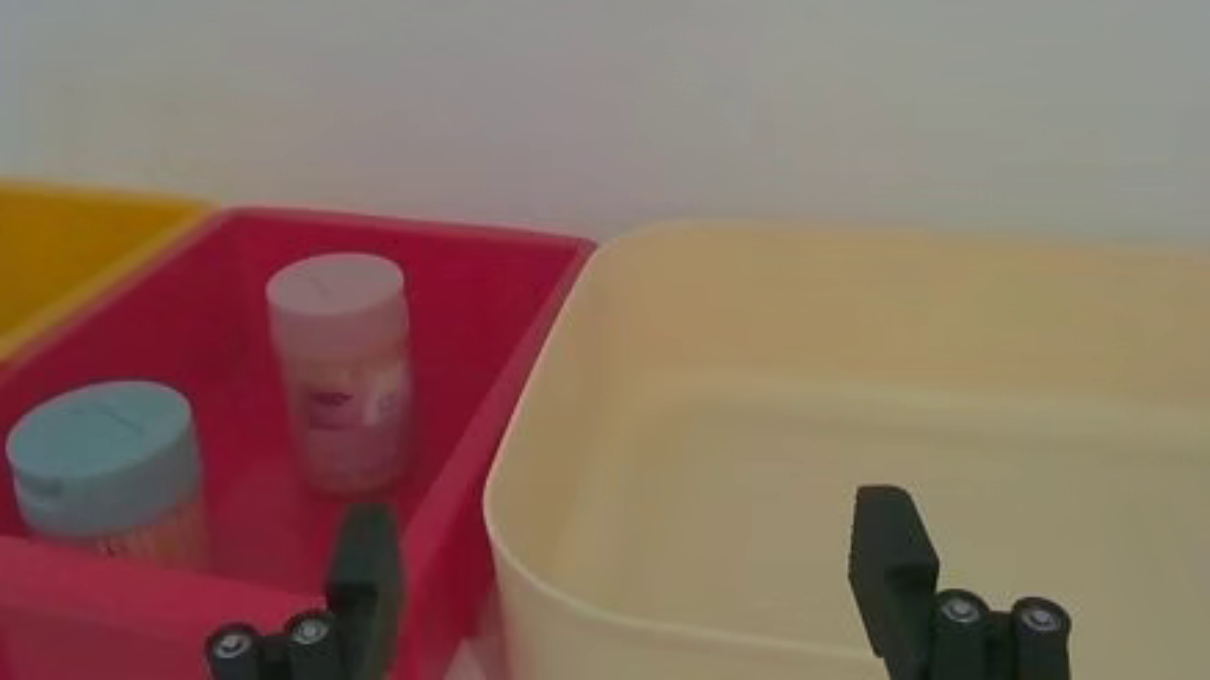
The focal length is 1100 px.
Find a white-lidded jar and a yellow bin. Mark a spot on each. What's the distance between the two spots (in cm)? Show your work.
White-lidded jar: at (338, 308), depth ≈ 38.2 cm
Yellow bin: at (37, 247), depth ≈ 52.9 cm
Gap across the image ≈ 18.1 cm
Depth gap = 52.9 - 38.2 = 14.7 cm
Straight-line distance = sqrt(gap across the image^2 + depth gap^2) = sqrt(18.1^2 + 14.7^2) = 23.3 cm
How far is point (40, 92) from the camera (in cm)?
58.8
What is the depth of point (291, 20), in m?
0.542
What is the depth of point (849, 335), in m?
0.481
